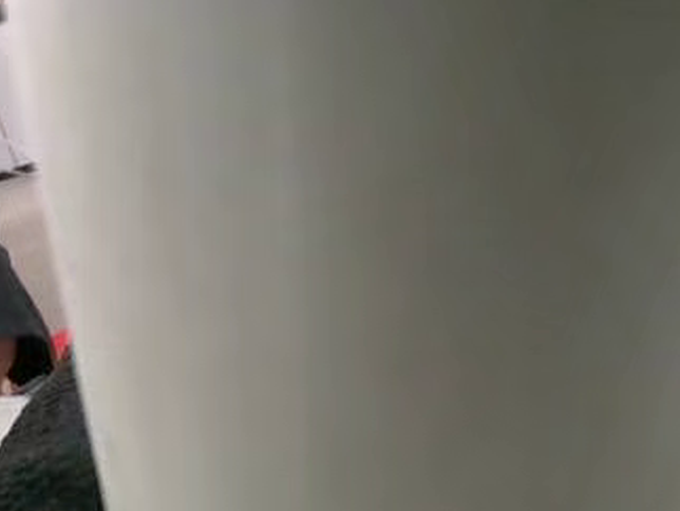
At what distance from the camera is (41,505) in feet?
0.222

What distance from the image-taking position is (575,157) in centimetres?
4.7

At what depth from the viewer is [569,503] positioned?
0.056 m

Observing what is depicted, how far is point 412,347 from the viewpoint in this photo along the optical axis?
0.169ft

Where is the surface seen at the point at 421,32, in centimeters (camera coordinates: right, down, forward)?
(0.4, -1.2, 4.6)

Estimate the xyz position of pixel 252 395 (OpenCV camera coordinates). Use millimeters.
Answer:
(-6, 9, 55)

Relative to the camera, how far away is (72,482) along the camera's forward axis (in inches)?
2.69

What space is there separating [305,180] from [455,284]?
10 mm

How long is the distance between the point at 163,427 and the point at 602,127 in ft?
0.114

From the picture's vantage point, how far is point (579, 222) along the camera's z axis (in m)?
0.048

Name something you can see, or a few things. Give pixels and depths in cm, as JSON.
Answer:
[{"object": "leg", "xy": [448, 203], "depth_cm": 4.8}]

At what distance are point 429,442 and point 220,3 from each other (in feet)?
0.096

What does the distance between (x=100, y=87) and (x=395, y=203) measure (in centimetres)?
1.9

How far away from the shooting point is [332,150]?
4.7cm

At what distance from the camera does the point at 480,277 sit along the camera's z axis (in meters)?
0.049
